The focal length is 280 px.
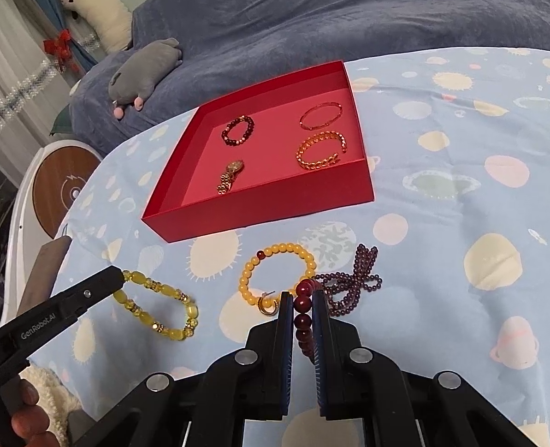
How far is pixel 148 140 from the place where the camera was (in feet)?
1.980

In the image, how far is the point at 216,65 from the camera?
37.49 inches

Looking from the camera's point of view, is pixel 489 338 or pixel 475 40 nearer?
pixel 489 338

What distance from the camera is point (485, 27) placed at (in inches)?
22.20

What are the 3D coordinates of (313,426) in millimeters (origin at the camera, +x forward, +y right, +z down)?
(153, 22, 134)

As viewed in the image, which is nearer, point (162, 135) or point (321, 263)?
point (321, 263)

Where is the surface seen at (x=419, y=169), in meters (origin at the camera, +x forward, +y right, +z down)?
(0.244, 0.136, -0.053)

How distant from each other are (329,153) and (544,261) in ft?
0.793

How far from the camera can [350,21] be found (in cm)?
75.7

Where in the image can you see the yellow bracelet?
(156, 306)

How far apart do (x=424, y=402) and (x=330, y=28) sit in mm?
1006

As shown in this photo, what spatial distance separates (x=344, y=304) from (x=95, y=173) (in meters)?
0.746

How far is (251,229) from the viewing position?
283mm

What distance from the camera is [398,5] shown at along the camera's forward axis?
747 millimetres

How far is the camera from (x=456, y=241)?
7.30 inches

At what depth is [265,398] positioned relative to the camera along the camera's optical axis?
66mm

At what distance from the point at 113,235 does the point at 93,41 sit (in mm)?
1955

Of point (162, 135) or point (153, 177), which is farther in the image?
point (162, 135)
